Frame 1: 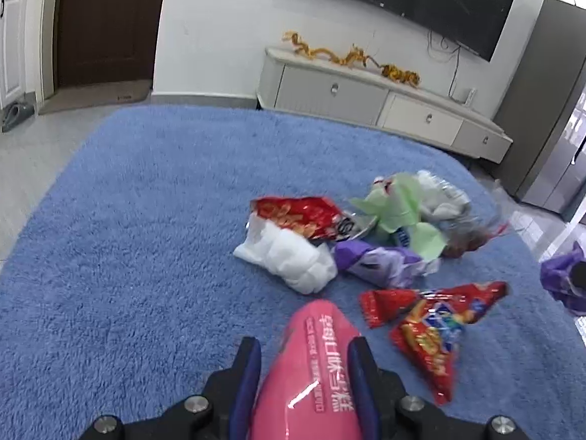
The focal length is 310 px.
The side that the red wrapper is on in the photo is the right.
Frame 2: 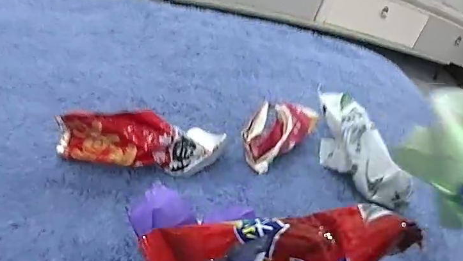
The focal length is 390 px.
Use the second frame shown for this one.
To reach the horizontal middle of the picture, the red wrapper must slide right.
